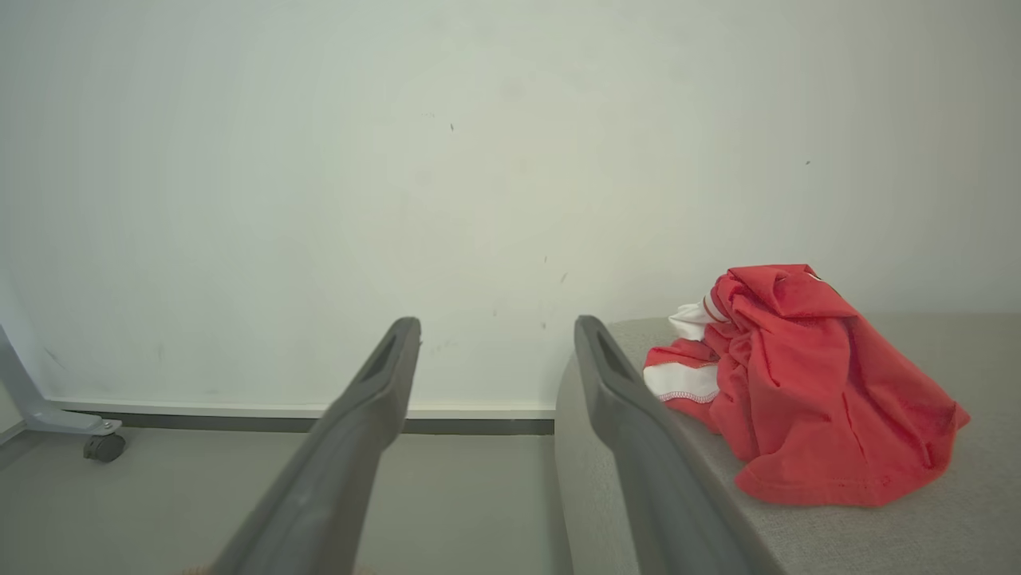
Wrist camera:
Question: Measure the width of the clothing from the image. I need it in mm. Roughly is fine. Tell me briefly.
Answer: Maybe 132 mm.

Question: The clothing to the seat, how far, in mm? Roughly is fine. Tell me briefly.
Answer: The distance is about 98 mm.

